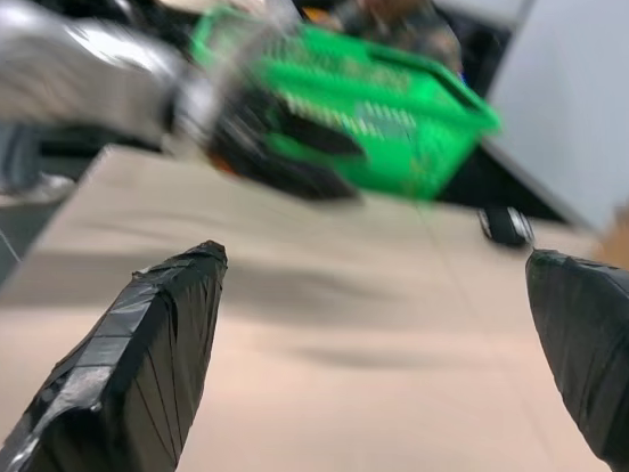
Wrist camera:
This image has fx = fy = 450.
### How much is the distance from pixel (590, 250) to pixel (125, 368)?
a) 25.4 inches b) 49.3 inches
a

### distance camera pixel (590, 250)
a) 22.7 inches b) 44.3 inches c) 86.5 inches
a

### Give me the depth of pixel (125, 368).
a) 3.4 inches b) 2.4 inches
b

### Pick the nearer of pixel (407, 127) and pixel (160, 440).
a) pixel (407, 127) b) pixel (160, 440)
b

